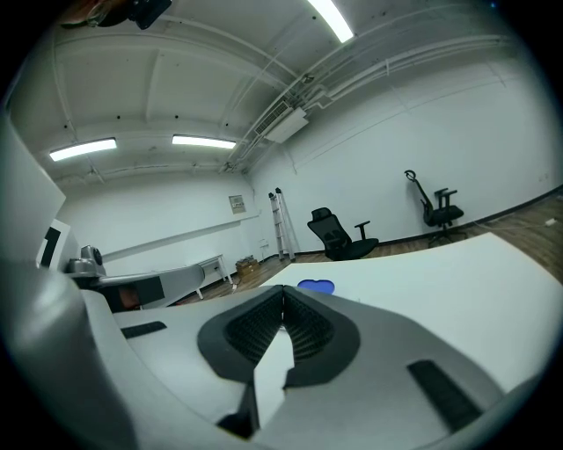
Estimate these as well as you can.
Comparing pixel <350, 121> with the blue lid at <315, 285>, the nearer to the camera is the blue lid at <315, 285>.
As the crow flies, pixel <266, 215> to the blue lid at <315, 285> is 372 centimeters.
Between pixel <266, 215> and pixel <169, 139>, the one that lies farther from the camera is pixel <266, 215>.
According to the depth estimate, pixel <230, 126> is 243 centimeters from the camera.
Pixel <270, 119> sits 209 centimeters from the camera.
